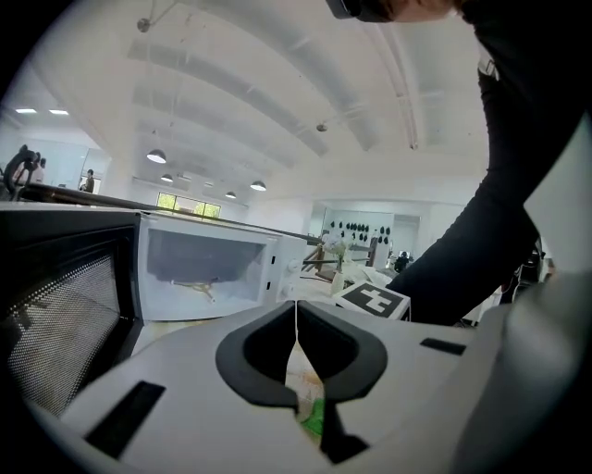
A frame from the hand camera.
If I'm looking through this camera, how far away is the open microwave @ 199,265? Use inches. 17.1 in.
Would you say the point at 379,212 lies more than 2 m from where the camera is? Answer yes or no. Yes.
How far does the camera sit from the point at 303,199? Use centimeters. 458.4 cm.
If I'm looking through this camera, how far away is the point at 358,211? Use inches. 200.5 in.
